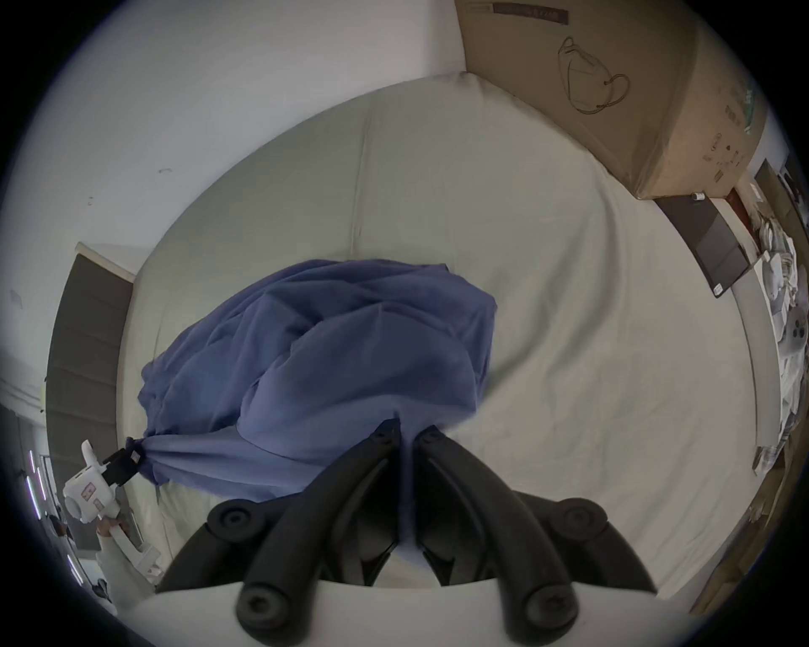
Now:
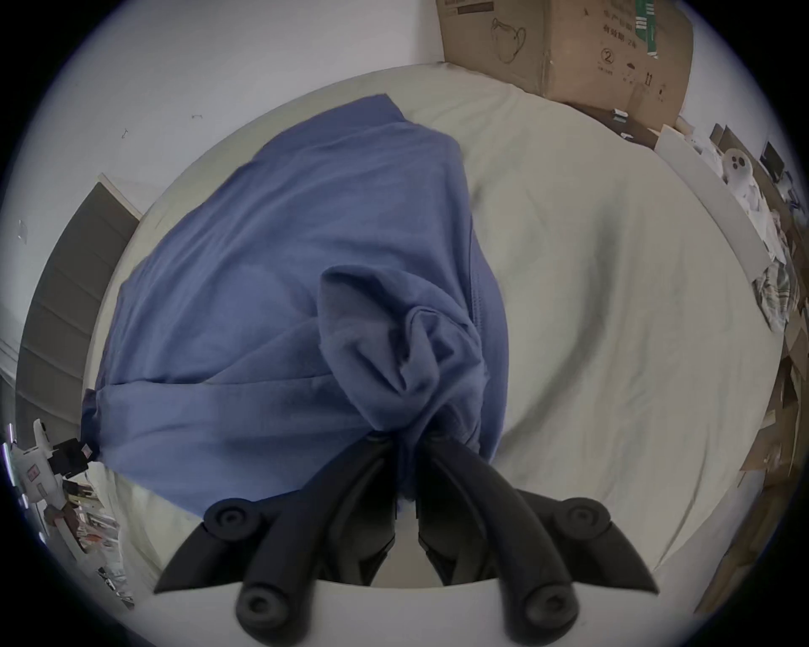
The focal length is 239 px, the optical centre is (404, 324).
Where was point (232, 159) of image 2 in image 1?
[216, 283]
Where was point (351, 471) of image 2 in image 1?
on the gripper
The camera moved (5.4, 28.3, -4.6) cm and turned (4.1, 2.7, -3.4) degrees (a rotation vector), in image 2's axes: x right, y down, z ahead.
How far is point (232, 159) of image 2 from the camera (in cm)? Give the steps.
In image 1: (216, 283)
Lens distortion: too large to triangulate
Depth by eye: about 33.3 cm
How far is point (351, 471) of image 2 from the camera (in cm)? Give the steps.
In image 1: it moves with the camera, so can't triangulate
Depth by eye: about 6.7 cm
